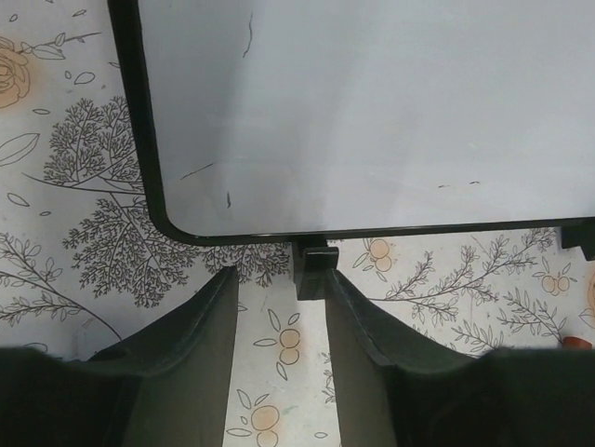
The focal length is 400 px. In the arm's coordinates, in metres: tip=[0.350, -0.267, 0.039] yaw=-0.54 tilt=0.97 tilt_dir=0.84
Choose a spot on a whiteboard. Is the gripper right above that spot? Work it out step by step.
Whiteboard: at (357, 114)
Going straight down, the gripper lands at: (265, 273)
Gap right in the image ≈ 0.008 m
Gap up in the image ≈ 0.047 m
Image right, in the arm's axes = (cos(yaw), sin(yaw)) = (cos(-0.54), sin(-0.54)) = (0.858, -0.514)
Image up, in the arm's axes = (-sin(yaw), cos(yaw)) = (0.514, 0.858)
Move = gap right × image right + gap up × image up = 0.008 × (0.858, -0.514) + 0.047 × (0.514, 0.858) = (0.031, 0.036) m
Goal = tip + move = (0.350, -0.267) + (0.031, 0.036) = (0.381, -0.231) m
Distance to move = √(0.031² + 0.036²) = 0.048 m
Lined up (within 0.02 m)? 0.048 ≥ 0.02, so no
